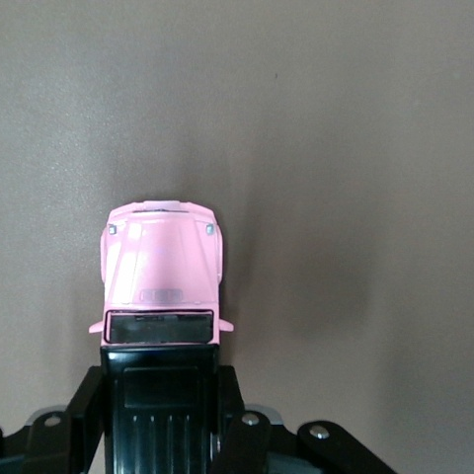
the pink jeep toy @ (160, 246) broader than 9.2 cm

No

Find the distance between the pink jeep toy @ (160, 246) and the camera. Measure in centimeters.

14.9

